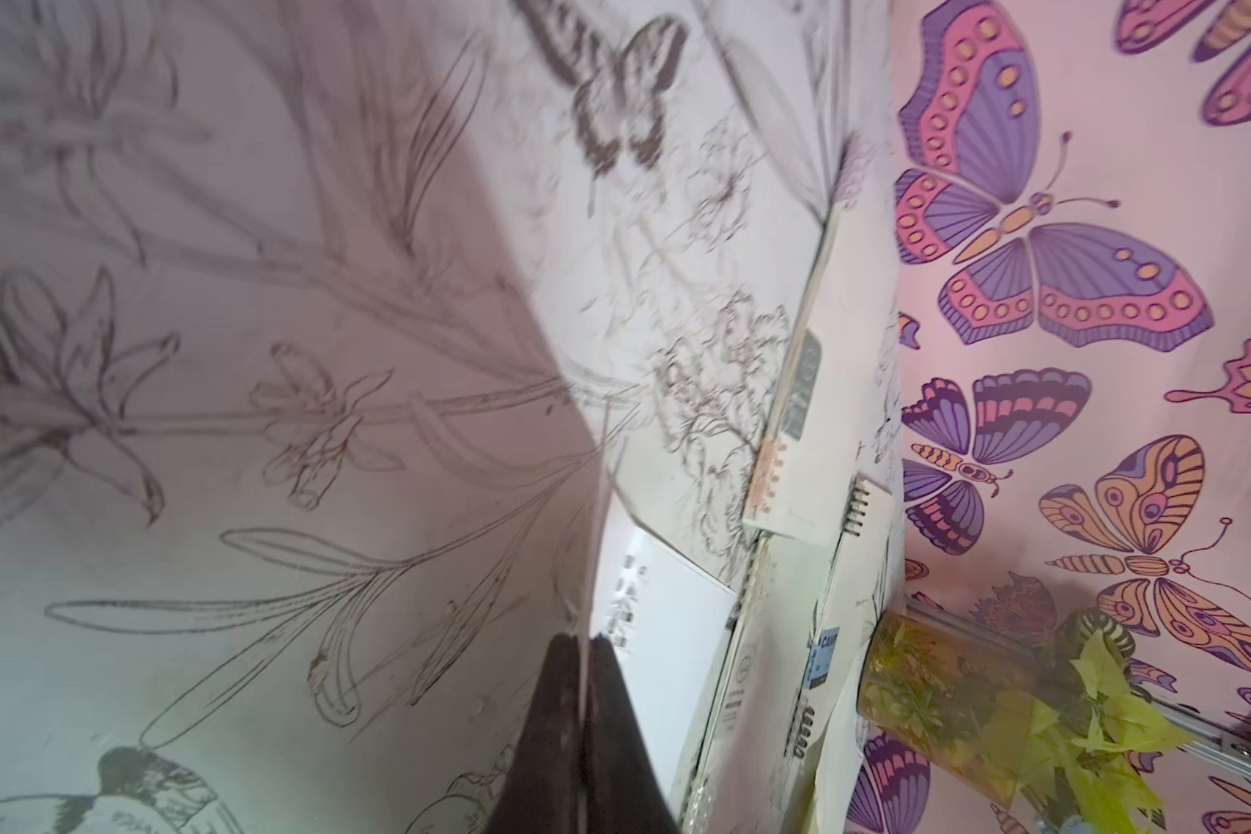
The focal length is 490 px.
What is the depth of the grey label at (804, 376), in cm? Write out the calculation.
Real span ≈ 6.7 cm
Edge pixels: (789, 436), (814, 337)
Span in the image = √((814 − 789)² + (436 − 337)²) = 102 px
Depth = focal length × real span / span in the image = 490 × 6.7 / 102 = 32.2 cm
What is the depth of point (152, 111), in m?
0.092
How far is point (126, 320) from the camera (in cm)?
9.4
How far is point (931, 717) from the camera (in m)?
0.620
